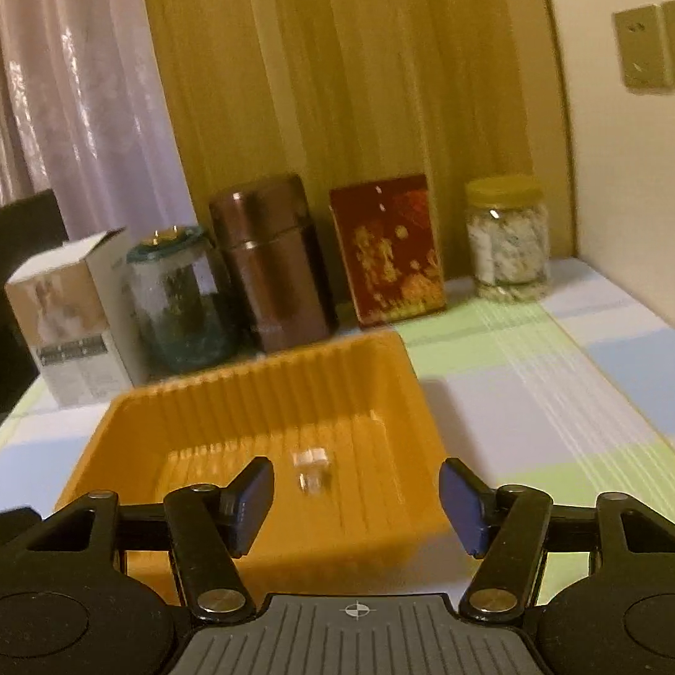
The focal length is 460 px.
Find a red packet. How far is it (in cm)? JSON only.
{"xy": [383, 223], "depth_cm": 48.0}
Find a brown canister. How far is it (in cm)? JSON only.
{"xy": [263, 225], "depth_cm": 46.7}
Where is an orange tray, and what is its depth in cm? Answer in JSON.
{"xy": [349, 398], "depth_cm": 39.6}
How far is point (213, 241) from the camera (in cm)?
50.4
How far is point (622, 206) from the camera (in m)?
0.465
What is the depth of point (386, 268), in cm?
50.4
